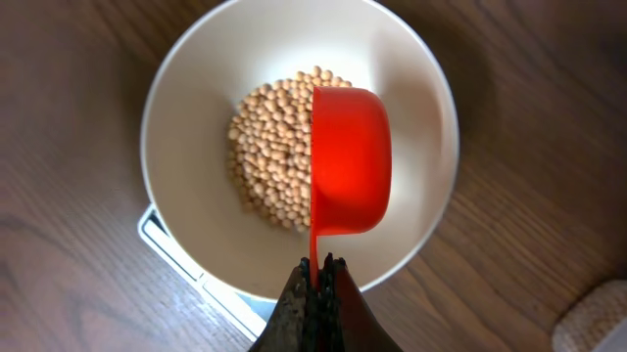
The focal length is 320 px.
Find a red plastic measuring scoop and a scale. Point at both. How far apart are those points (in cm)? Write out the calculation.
Red plastic measuring scoop: pixel (351, 148), depth ≈ 9.5 cm
Scale: pixel (247, 312), depth ≈ 26.3 cm
Difference across the image ≈ 13.8 cm
Depth difference = 26.3 - 9.5 = 16.8 cm
Distance = √(difference across the image² + depth difference²) = √(13.8² + 16.8²) = 21.7 cm
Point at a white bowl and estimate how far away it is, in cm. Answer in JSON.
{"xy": [260, 39], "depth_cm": 19.0}
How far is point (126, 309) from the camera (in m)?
0.295
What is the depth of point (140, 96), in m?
0.284
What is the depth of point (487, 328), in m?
0.252
